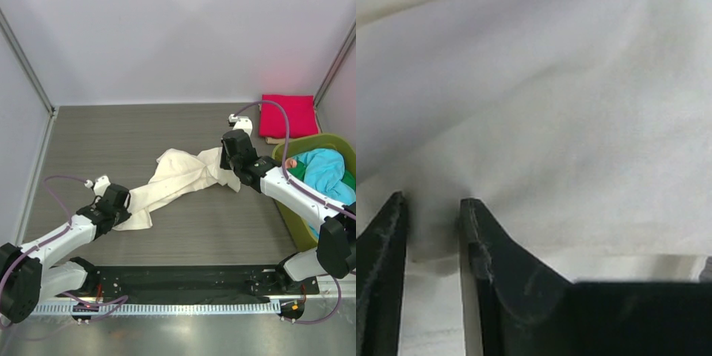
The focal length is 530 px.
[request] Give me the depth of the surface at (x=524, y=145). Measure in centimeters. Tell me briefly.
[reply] Looks like 15.2 cm.
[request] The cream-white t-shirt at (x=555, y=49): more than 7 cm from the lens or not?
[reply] Yes
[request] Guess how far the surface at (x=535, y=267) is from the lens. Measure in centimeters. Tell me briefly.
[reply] 9.8 cm, roughly.
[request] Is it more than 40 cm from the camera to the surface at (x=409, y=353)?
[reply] No
